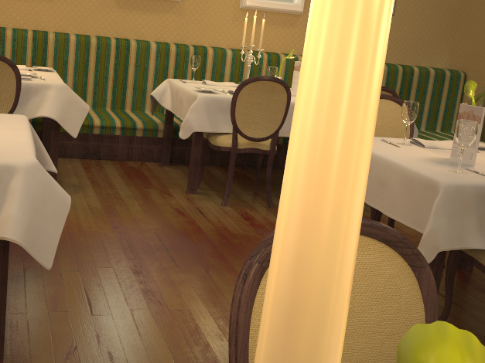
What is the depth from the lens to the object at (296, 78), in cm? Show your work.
Edges: (298, 60), (292, 95)
True span across the view ≈ 28.8 cm
Span in pixels = √((298 - 292)² + (95 - 60)²) = 36 px
Focal length ≈ 690 px
Depth = focal length · true span / span in pixels = 690 · 28.8 / 36 = 552.0 cm
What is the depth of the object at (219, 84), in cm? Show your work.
Edges: (200, 82), (238, 85)
True span across the view ≈ 32.0 cm
Span in pixels = √((238 - 200)² + (85 - 82)²) = 38 px
Depth = focal length · true span / span in pixels = 690 · 32.0 / 38 = 581.1 cm
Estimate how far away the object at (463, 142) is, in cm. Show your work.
Edges: (467, 119), (459, 173)
True span across the view ≈ 23.3 cm
Span in pixels = √((467 - 459)² + (173 - 119)²) = 55 px
Depth = focal length · true span / span in pixels = 690 · 23.3 / 55 = 292.3 cm
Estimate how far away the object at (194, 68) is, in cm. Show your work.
Edges: (196, 54), (193, 82)
True span across the view ≈ 23.3 cm
Span in pixels = √((196 - 193)² + (82 - 54)²) = 28 px
Depth = focal length · true span / span in pixels = 690 · 23.3 / 28 = 574.2 cm
